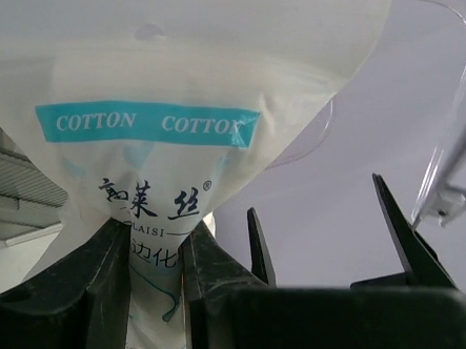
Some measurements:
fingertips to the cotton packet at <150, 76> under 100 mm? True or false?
true
